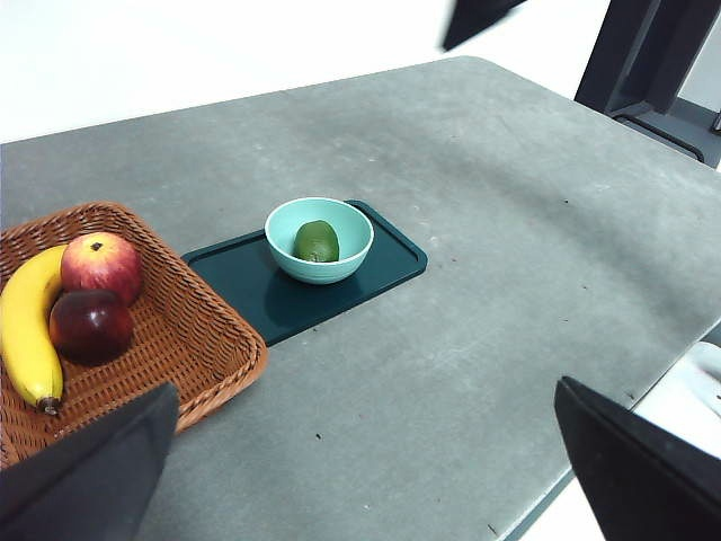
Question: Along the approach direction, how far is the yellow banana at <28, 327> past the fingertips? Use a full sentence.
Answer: Looking down the gripper's axis, the fingertips are behind the yellow banana at <28, 327> by 28.0 cm.

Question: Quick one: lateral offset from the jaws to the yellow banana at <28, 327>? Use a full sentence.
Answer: Compared with the fingertips, the yellow banana at <28, 327> sits off to the side by 28.5 cm to the left.

